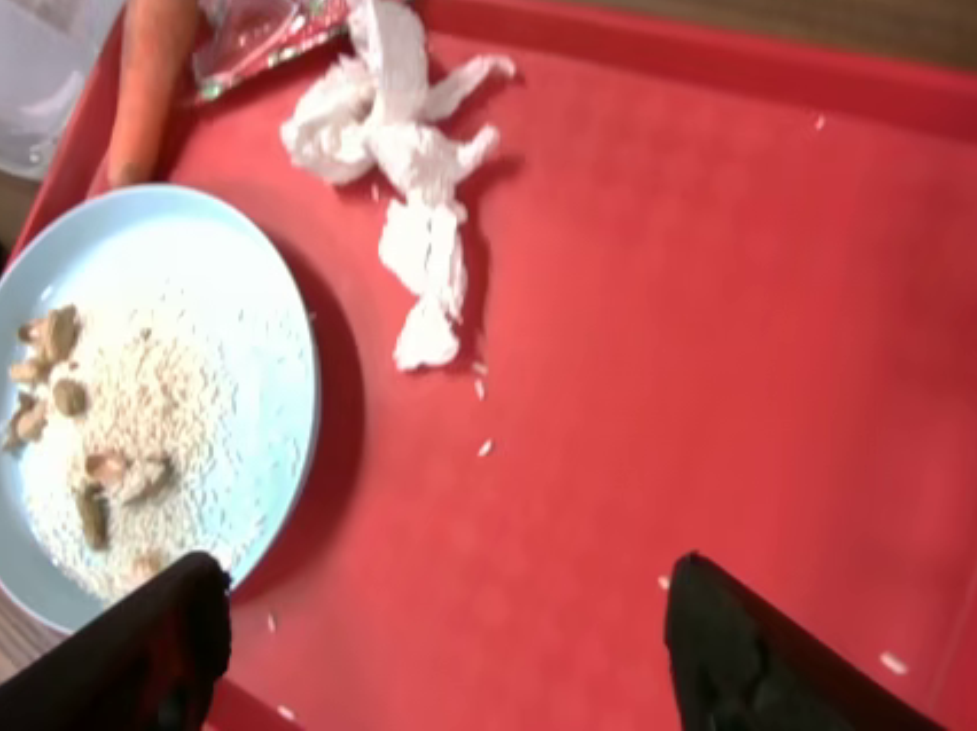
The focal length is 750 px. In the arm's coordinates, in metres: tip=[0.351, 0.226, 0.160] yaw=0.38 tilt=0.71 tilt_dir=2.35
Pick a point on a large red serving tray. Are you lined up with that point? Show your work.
Large red serving tray: pixel (822, 250)
Where the gripper would land if it went straight down: (601, 520)
Offset right in the image ~ 0.075 m
Offset up in the image ~ 0.088 m
Image right, in the arm's axes = (cos(yaw), sin(yaw)) = (cos(0.38), sin(0.38)) = (0.929, 0.371)
Image up, in the arm's axes = (-sin(yaw), cos(yaw)) = (-0.371, 0.929)
Move = offset right * image right + offset up * image up = 0.075 * (0.929, 0.371) + 0.088 * (-0.371, 0.929) = (0.037, 0.110) m
Goal = tip + move = (0.351, 0.226) + (0.037, 0.110) = (0.388, 0.336) m
Distance to move = sqrt(0.037**2 + 0.110**2) = 0.116 m
Lined up (within 0.02 m)? 0.116 >= 0.02, so no
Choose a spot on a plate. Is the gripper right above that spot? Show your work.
Plate: pixel (147, 237)
Where the gripper would land if it went straight down: (601, 520)
Offset right in the image ~ -0.192 m
Offset up in the image ~ 0.117 m
Image right, in the arm's axes = (cos(yaw), sin(yaw)) = (cos(0.38), sin(0.38)) = (0.929, 0.371)
Image up, in the arm's axes = (-sin(yaw), cos(yaw)) = (-0.371, 0.929)
Move = offset right * image right + offset up * image up = -0.192 * (0.929, 0.371) + 0.117 * (-0.371, 0.929) = (-0.222, 0.037) m
Goal = tip + move = (0.351, 0.226) + (-0.222, 0.037) = (0.129, 0.263) m
Distance to move = sqrt((-0.222)**2 + 0.037**2) = 0.225 m
Lined up (within 0.02 m)? 0.225 >= 0.02, so no
